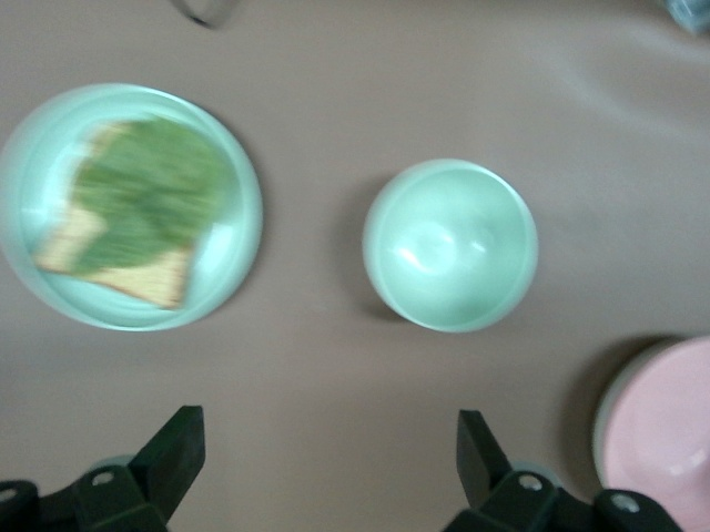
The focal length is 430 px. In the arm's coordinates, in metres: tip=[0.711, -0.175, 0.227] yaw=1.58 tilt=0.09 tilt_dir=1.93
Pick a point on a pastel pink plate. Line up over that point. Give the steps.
Pastel pink plate: at (666, 433)
Going straight down, the gripper lands at: (325, 324)
Offset right in the picture: about 0.324 m
Offset up in the picture: about -0.114 m
Picture right, in the arm's axes = (cos(yaw), sin(yaw)) = (cos(1.58), sin(1.58)) = (-0.009, 1.000)
Picture up, in the arm's axes = (-sin(yaw), cos(yaw)) = (-1.000, -0.009)
Move = offset right * picture right + offset up * picture up = 0.324 * (-0.009, 1.000) + (-0.114) * (-1.000, -0.009) = (0.111, 0.325) m
Goal = tip + move = (0.711, -0.175) + (0.111, 0.325) = (0.822, 0.150) m
Length of the move = sqrt(0.111^2 + 0.325^2) = 0.343 m
Lined up before the move (within 0.02 m)? 0.343 >= 0.02, so no
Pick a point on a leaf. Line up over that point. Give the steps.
Leaf: at (128, 204)
Going straight down, the gripper lands at: (325, 324)
Offset right in the picture: about -0.158 m
Offset up in the picture: about 0.109 m
Picture right, in the arm's axes = (cos(yaw), sin(yaw)) = (cos(1.58), sin(1.58)) = (-0.009, 1.000)
Picture up, in the arm's axes = (-sin(yaw), cos(yaw)) = (-1.000, -0.009)
Move = offset right * picture right + offset up * picture up = -0.158 * (-0.009, 1.000) + 0.109 * (-1.000, -0.009) = (-0.108, -0.159) m
Goal = tip + move = (0.711, -0.175) + (-0.108, -0.159) = (0.603, -0.334) m
Length of the move = sqrt((-0.108)^2 + (-0.159)^2) = 0.192 m
Lined up before the move (within 0.02 m)? 0.192 >= 0.02, so no
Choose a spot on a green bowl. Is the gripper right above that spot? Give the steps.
Green bowl: at (449, 245)
Going straight down, the gripper lands at: (325, 324)
Offset right in the picture: about 0.115 m
Offset up in the picture: about 0.071 m
Picture right, in the arm's axes = (cos(yaw), sin(yaw)) = (cos(1.58), sin(1.58)) = (-0.009, 1.000)
Picture up, in the arm's axes = (-sin(yaw), cos(yaw)) = (-1.000, -0.009)
Move = offset right * picture right + offset up * picture up = 0.115 * (-0.009, 1.000) + 0.071 * (-1.000, -0.009) = (-0.072, 0.114) m
Goal = tip + move = (0.711, -0.175) + (-0.072, 0.114) = (0.639, -0.061) m
Length of the move = sqrt((-0.072)^2 + 0.114^2) = 0.135 m
Lined up (within 0.02 m)? 0.135 >= 0.02, so no
